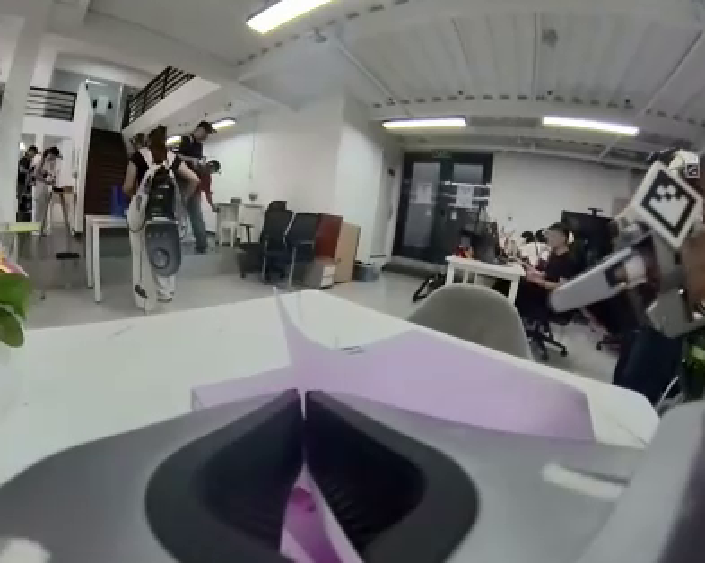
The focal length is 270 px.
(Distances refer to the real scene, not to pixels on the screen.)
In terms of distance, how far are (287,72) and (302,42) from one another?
821mm

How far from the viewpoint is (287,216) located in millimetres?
3592

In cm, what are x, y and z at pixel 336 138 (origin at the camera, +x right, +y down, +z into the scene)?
(-16.9, -200.7, 352.4)

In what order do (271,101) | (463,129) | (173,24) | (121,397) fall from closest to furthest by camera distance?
(121,397) → (173,24) → (271,101) → (463,129)

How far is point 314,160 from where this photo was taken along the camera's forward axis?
371.4 centimetres

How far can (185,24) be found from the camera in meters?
1.691

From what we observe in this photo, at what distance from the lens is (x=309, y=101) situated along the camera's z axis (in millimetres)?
3592

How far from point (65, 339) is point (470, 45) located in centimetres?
346.7

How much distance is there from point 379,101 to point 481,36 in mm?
1978

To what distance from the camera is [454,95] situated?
3277mm

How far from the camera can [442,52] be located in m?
2.332

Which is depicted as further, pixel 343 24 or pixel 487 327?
pixel 343 24

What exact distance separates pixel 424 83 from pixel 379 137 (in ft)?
4.596

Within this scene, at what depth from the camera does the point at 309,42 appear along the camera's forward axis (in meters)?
2.129

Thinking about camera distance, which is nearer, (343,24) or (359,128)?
(343,24)

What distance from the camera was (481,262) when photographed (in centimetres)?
221.7

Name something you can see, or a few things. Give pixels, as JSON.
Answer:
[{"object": "folder", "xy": [467, 389]}]

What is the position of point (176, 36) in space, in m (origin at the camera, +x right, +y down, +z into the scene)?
(-1.788, -2.706, 1.854)
